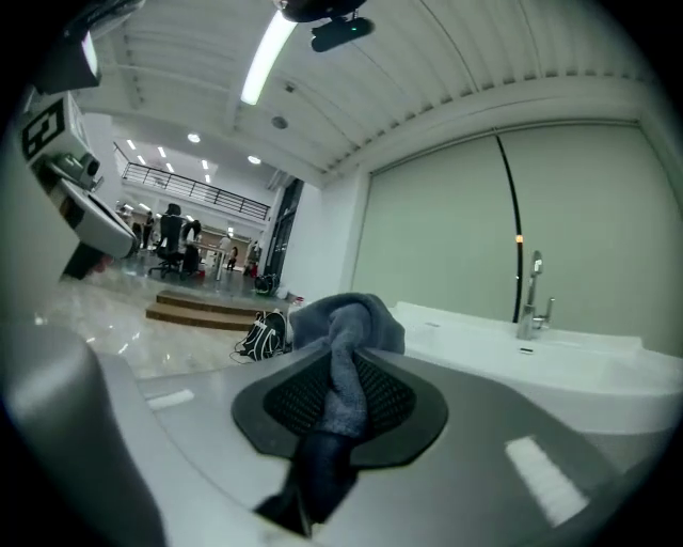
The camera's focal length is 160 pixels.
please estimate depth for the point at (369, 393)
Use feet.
Close to 0.3 ft.
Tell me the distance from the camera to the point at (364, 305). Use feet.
It's 0.4 ft away.
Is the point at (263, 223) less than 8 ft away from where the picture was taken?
no
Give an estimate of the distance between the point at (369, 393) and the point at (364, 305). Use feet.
The distance is about 0.2 ft.
